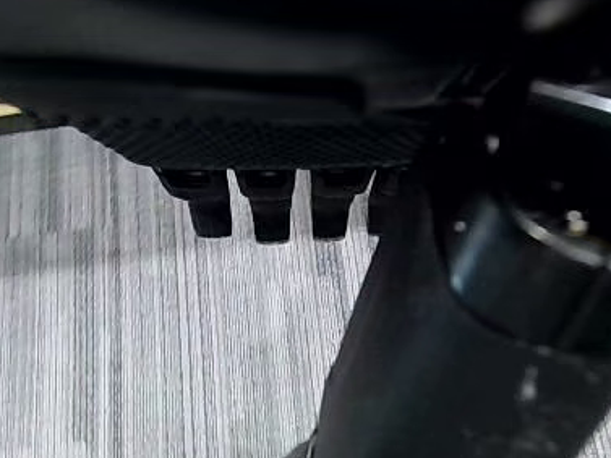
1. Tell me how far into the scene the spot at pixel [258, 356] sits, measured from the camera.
58.7 centimeters
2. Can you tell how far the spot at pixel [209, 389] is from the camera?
57.4 centimeters
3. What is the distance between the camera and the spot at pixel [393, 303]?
5.7 centimeters
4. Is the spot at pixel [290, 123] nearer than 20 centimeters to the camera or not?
Yep
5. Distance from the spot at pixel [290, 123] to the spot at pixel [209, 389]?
56.1 centimeters
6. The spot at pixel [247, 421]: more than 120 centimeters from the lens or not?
Nope
